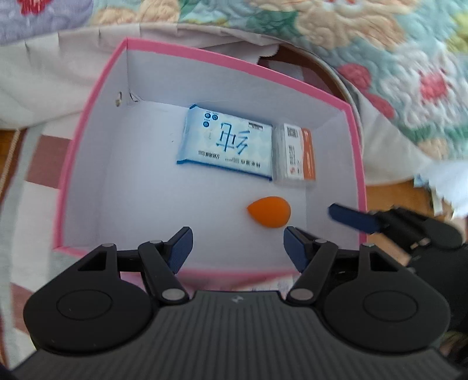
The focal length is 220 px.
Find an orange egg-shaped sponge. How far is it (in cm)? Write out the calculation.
Location: (272, 211)
Edge pixels: (248, 212), (290, 212)
Size in the image = 290 − 248 = 42 px
Physical size ≈ 4.9 cm
Depth = focal length × physical size / size in the image = 220 × 4.9 / 42 = 25.7 cm
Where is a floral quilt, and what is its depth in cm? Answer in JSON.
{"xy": [387, 46], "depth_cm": 13.2}
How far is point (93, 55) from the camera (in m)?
0.163
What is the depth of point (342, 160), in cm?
22.7
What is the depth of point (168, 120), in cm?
23.2
